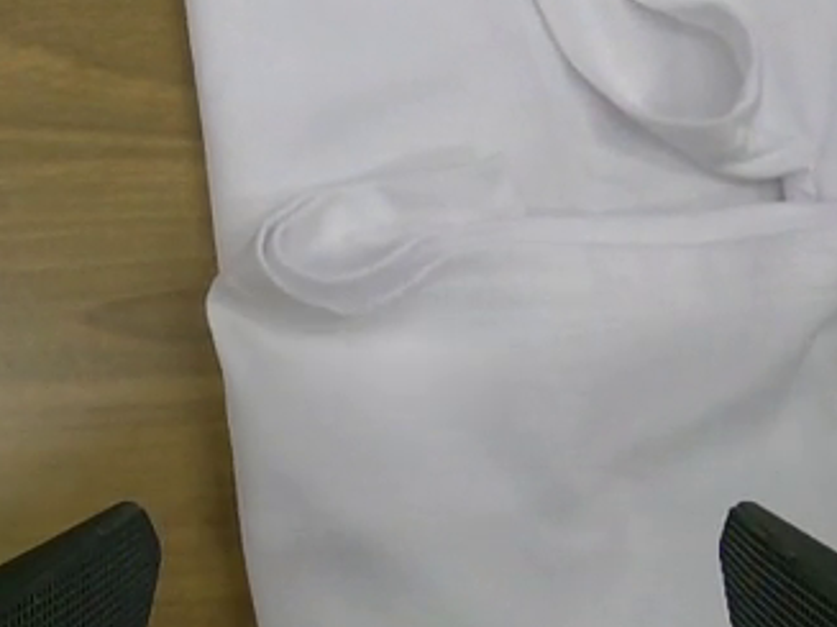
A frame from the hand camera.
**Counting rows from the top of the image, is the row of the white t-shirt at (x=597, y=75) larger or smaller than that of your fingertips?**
Smaller

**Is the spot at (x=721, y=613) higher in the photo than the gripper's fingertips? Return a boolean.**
False

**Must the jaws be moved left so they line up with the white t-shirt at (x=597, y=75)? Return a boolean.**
False

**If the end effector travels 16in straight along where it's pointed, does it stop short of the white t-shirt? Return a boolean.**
False

